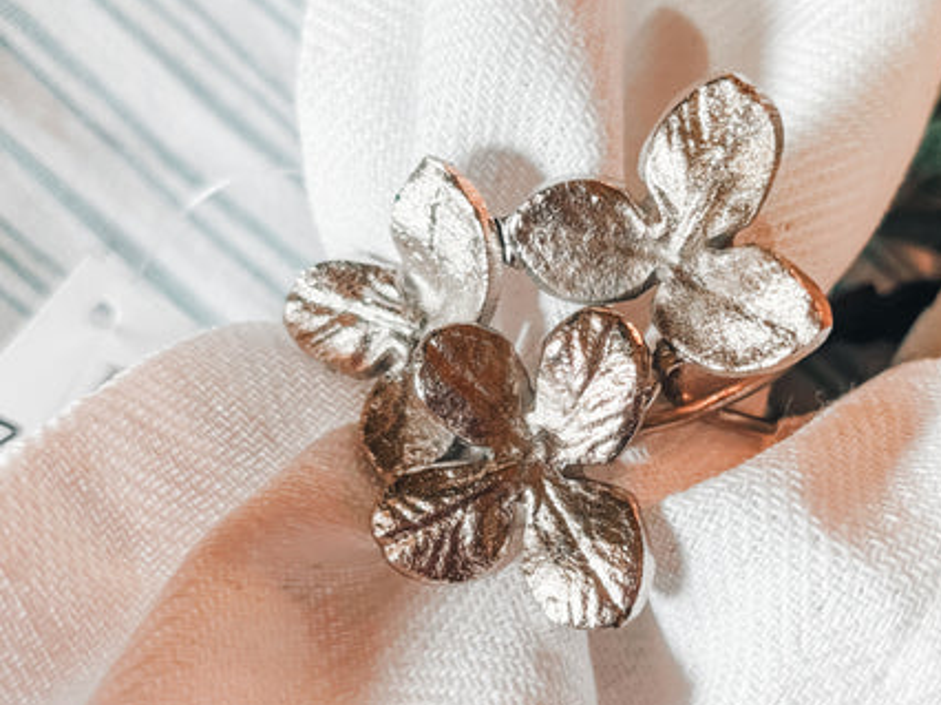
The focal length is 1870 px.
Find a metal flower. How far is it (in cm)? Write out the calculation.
Pixel: (681, 239)
Opposite edges: (562, 182), (827, 310)
Size in pixels = sqrt((827 - 562)^2 + (310 - 182)^2) = 294 px
Physical size ≈ 3.2 cm
Distance = focal length * physical size / size in pixels = 1870 * 3.2 / 294 = 20.4 cm
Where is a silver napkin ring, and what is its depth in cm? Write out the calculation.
Pixel: (590, 367)
Opposite edges: (374, 531), (780, 138)
Size in pixels = sqrt((780 - 374)^2 + (531 - 138)^2) = 565 px
Physical size ≈ 6.1 cm
Distance = focal length * physical size / size in pixels = 1870 * 6.1 / 565 = 20.2 cm
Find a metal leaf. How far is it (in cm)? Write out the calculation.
Pixel: (712, 162)
Opposite edges: (674, 248), (745, 82)
Size in pixels = sqrt((745 - 674)^2 + (248 - 82)^2) = 181 px
Physical size ≈ 1.9 cm
Distance = focal length * physical size / size in pixels = 1870 * 1.9 / 181 = 19.6 cm
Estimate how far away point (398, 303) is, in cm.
21.2
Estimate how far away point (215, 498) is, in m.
0.209
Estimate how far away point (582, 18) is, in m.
0.213
